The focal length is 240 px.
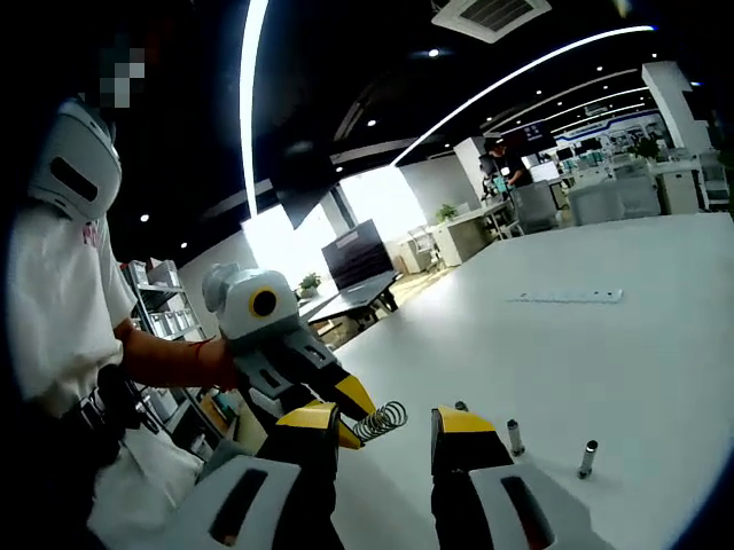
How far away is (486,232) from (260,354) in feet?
14.686

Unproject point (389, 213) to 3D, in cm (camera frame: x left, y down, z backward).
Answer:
(-21.6, -164.2, -489.9)

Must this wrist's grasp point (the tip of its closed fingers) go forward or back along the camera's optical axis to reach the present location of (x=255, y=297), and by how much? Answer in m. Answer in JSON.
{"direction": "forward", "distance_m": 0.057}

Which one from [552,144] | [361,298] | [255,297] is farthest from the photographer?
[552,144]

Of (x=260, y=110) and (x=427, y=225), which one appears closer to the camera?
(x=260, y=110)

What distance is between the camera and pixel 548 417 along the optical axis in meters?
0.214

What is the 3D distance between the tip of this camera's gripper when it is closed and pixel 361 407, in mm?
45

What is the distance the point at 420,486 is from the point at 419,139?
5.130 metres

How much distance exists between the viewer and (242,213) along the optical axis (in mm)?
3809

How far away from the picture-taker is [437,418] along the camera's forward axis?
0.094 metres

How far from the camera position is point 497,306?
54.8 centimetres

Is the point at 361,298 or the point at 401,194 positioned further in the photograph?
the point at 401,194

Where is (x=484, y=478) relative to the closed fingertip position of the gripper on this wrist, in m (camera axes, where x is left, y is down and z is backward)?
(-0.027, -0.007, 0.075)

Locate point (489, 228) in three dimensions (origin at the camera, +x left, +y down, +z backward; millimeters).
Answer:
(-1972, -1140, -3941)

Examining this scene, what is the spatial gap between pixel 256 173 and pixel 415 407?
12.306ft

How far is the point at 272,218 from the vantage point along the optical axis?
403.0 cm

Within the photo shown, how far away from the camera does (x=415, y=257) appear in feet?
15.130

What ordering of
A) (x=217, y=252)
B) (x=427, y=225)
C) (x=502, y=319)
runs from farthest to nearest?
1. (x=427, y=225)
2. (x=217, y=252)
3. (x=502, y=319)

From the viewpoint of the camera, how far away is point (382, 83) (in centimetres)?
240.5

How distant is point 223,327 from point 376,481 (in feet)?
0.882

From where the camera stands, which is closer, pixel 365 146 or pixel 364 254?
pixel 364 254

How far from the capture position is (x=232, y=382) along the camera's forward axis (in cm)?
21.3

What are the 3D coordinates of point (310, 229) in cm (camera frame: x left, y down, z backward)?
(128.1, -116.4, -429.9)

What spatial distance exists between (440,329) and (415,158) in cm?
565.0

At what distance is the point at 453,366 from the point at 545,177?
2793mm

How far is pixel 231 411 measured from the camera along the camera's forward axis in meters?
1.976

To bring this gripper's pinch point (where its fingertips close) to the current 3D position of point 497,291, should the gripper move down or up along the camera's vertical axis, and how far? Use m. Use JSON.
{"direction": "up", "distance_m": 0.063}
